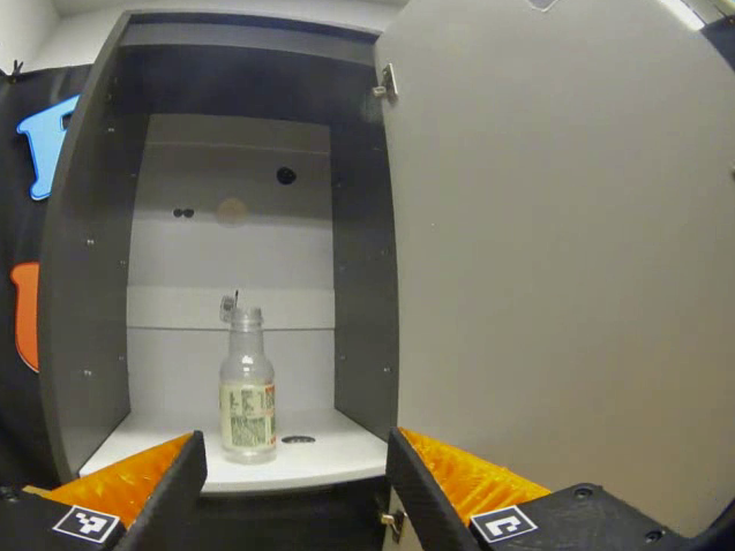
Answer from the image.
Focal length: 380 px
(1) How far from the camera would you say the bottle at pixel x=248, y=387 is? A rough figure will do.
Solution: about 35 cm
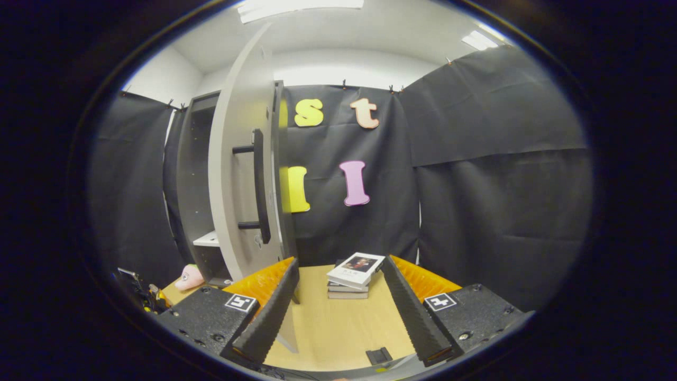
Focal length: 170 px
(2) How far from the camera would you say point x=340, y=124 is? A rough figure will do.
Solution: about 104 cm
